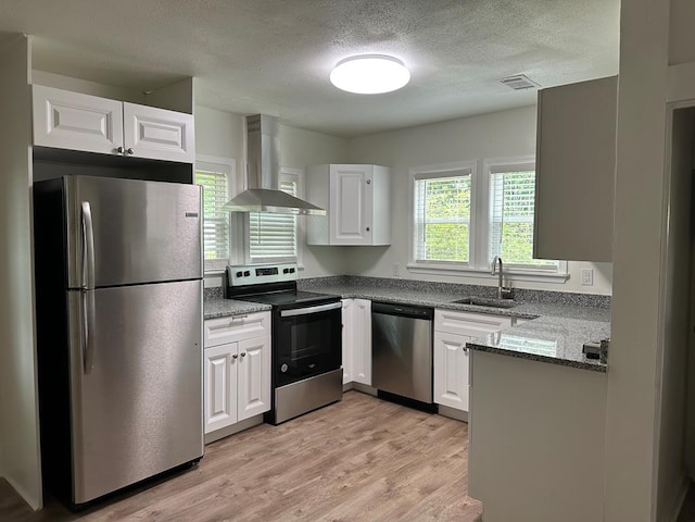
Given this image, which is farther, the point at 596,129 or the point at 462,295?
the point at 462,295

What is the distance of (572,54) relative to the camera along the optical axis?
260 centimetres

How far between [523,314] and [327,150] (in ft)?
8.53

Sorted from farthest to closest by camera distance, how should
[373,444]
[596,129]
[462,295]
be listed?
[462,295] → [373,444] → [596,129]

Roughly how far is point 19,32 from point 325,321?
266 centimetres

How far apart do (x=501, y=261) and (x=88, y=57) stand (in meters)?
3.13

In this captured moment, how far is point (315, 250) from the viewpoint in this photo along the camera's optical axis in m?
4.69

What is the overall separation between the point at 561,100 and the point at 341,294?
250 cm

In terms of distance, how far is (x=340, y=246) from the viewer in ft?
16.2

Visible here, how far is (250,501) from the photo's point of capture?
101 inches

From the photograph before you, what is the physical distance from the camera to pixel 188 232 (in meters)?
2.78

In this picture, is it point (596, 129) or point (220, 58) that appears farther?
point (220, 58)

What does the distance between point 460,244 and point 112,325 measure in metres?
2.83

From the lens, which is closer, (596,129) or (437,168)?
(596,129)

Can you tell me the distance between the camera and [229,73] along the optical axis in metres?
2.91

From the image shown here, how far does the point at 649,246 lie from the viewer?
68.1 inches

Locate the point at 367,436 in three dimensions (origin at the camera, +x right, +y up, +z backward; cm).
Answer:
(14, -124, -339)

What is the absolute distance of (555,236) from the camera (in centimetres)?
213

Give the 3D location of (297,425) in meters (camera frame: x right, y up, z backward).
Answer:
(-0.38, -1.23, -3.59)

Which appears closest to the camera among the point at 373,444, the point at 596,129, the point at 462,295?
the point at 596,129

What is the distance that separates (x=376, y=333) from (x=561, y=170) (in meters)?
2.30

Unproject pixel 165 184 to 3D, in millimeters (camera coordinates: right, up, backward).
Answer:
(-1013, 426, -2664)

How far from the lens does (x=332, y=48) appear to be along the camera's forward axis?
2498 millimetres
